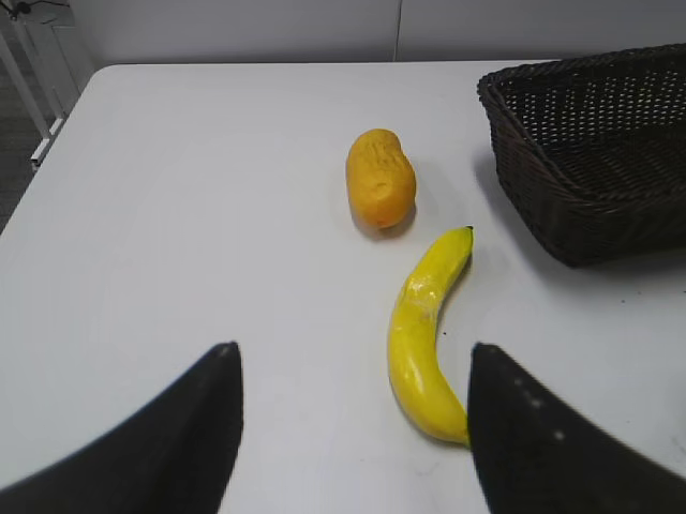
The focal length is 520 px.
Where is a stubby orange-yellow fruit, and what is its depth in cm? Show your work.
Position in the image: (382, 184)
Opposite edges: (347, 186), (411, 170)
Span in pixels = √((411 − 347)² + (186 − 170)²) = 66 px
Physical span ≈ 5.9 cm
Distance = focal length × physical span / span in pixels = 520 × 5.9 / 66 = 46.5 cm
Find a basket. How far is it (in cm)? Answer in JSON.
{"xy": [590, 129], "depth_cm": 53.1}
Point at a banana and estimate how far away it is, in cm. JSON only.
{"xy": [424, 395], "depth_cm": 34.1}
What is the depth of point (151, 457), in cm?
7.4
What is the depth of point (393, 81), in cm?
65.3
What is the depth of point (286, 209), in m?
0.505
